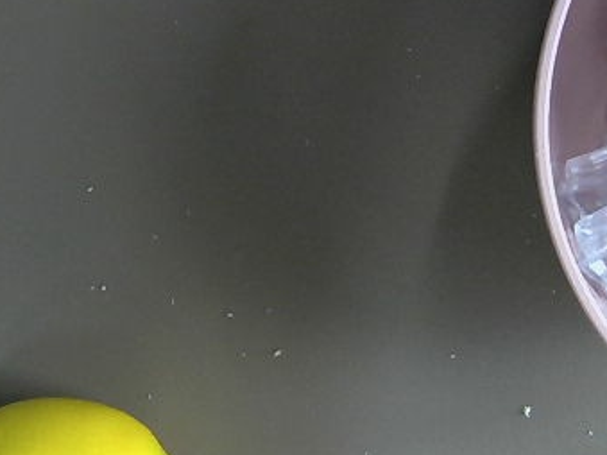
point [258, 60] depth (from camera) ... 12.5 in.
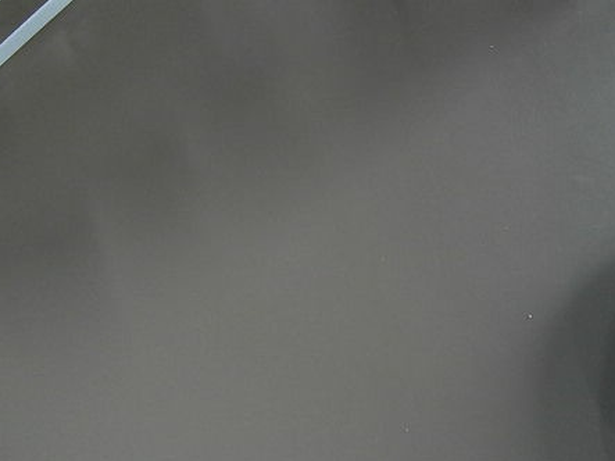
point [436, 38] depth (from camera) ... 14.9 in.
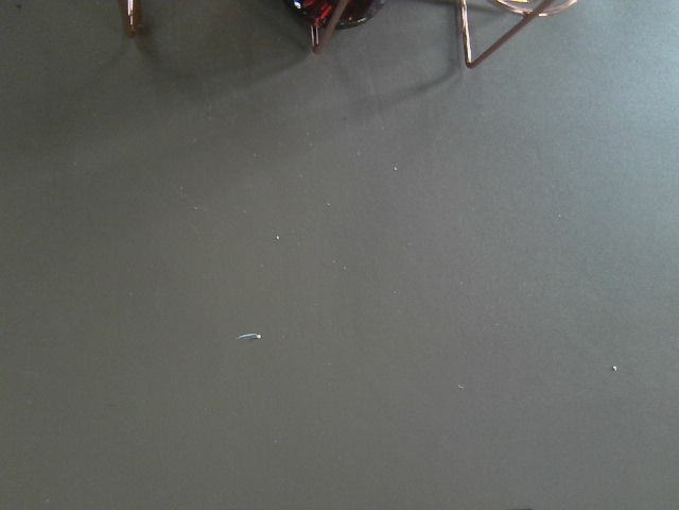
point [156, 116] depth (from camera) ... 9.2 in.
